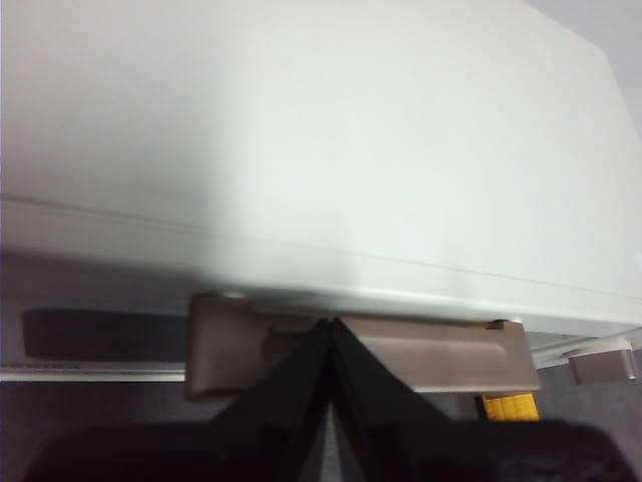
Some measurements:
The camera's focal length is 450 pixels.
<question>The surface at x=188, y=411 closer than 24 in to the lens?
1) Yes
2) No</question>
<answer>1</answer>
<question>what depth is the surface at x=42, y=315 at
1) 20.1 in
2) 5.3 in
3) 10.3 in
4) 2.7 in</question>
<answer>2</answer>
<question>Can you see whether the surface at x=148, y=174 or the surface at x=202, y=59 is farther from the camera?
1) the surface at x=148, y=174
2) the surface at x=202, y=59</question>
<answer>2</answer>
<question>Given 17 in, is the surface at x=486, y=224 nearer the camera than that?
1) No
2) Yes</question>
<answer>2</answer>
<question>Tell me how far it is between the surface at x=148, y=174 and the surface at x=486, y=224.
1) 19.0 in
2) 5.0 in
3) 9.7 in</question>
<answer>2</answer>
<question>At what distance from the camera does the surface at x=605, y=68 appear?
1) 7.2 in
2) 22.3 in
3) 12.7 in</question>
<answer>3</answer>
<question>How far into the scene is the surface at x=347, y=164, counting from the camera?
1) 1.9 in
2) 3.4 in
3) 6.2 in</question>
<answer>3</answer>
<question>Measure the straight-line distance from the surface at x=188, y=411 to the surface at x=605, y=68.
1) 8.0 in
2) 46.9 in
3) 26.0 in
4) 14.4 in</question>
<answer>4</answer>
